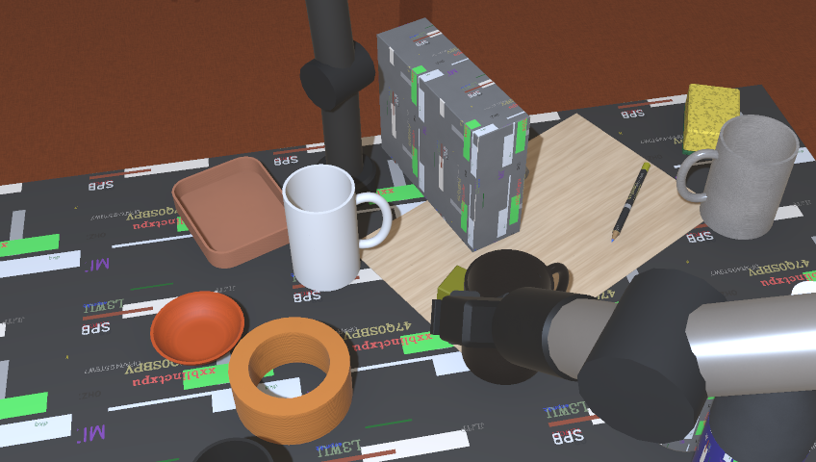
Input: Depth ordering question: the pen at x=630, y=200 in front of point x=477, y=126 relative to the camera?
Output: no
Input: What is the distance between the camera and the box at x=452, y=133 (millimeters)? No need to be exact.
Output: 1023
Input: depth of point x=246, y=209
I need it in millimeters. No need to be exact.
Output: 1143
